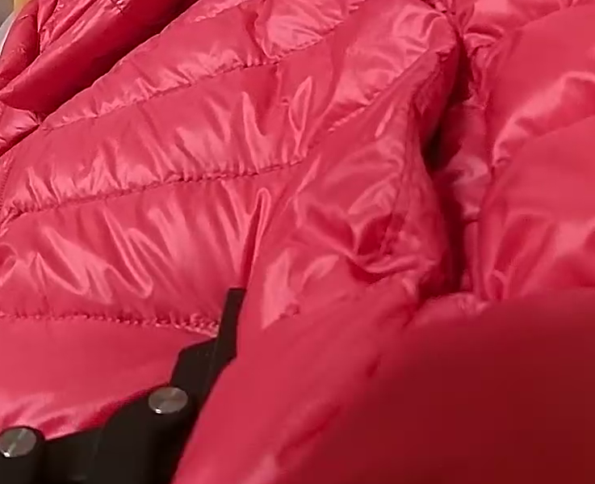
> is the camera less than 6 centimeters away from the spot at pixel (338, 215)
no
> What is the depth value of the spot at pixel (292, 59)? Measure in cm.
15 centimeters
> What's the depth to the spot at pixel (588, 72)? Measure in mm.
85 millimeters
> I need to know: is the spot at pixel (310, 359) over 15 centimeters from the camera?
no
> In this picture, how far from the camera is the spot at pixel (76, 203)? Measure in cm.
16 centimeters
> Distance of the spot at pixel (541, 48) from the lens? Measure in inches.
4 inches
